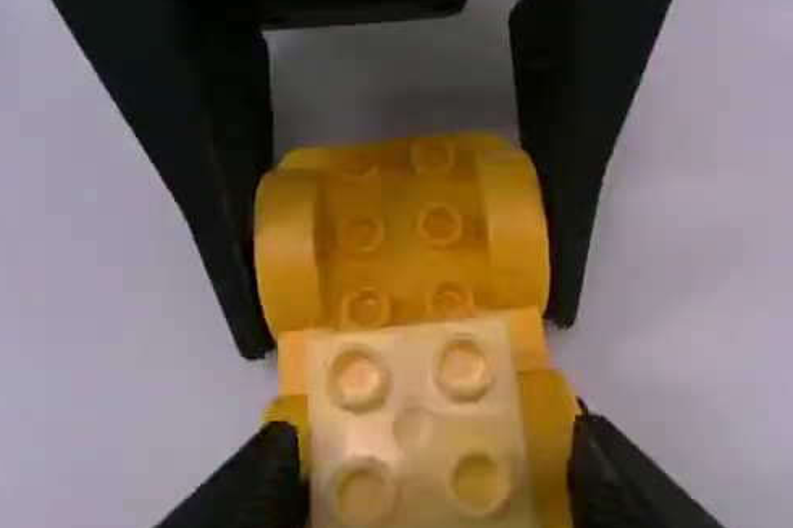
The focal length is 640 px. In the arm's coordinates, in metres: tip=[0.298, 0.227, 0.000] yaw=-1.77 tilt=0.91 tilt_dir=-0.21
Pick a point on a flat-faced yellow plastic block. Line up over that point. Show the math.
Flat-faced yellow plastic block: at (423, 517)
Where the gripper would land: (439, 455)
Gap right in the image ≈ -0.002 m
Gap up in the image ≈ -0.009 m
Image right, in the arm's axes = (cos(yaw), sin(yaw)) = (cos(-1.77), sin(-1.77)) = (-0.198, -0.980)
Image up, in the arm's axes = (-sin(yaw), cos(yaw)) = (0.980, -0.198)
Move = gap right · image right + gap up · image up = -0.002 · (-0.198, -0.980) + (-0.009) · (0.980, -0.198) = (-0.008, 0.004) m
Target = tip + move = (0.298, 0.227) + (-0.008, 0.004) = (0.290, 0.231) m
Distance to move = √((-0.008)² + 0.004²) = 0.009 m
Lined up before the move (within 0.02 m)? 0.009 < 0.02, so yes
